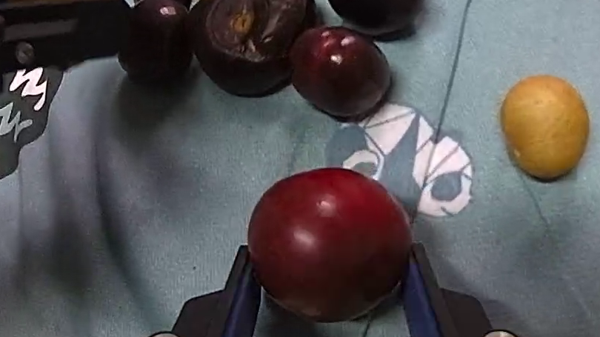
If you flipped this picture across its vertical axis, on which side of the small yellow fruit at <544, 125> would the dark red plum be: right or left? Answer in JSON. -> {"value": "right"}
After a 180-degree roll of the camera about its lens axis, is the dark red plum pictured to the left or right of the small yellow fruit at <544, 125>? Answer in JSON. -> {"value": "right"}
